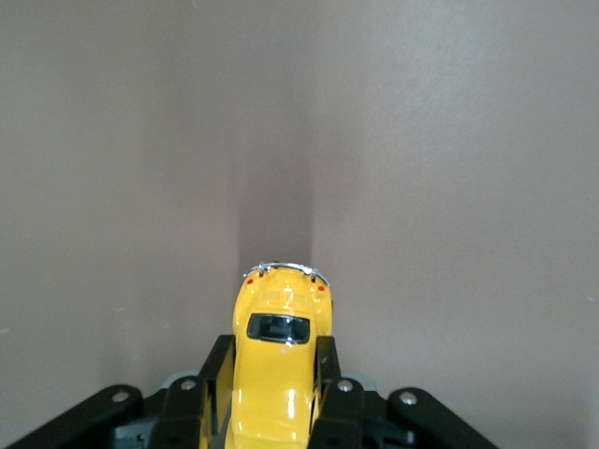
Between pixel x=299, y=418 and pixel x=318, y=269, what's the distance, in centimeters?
9.8 cm.

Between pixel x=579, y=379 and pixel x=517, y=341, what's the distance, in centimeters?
4.2 cm.

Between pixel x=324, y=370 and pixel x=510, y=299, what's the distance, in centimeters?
14.6 cm.

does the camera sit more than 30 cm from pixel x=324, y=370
No.

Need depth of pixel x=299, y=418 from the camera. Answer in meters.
0.143 m.

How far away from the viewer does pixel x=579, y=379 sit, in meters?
0.214 m.

